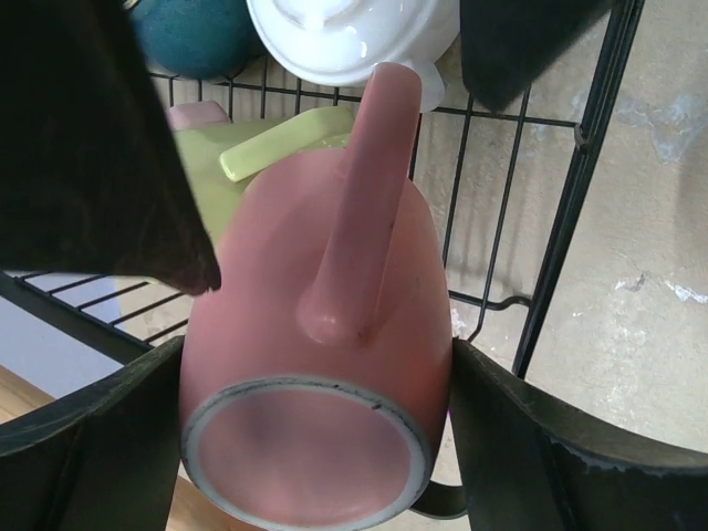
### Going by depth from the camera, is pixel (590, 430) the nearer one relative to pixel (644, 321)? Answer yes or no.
Yes.

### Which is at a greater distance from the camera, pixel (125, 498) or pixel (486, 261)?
Pixel (486, 261).

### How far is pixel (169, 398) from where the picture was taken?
~4.6 inches.

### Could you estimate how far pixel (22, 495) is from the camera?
~2.5 inches.

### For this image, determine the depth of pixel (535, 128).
~9.7 inches.

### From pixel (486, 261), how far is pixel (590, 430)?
~8.2 inches.

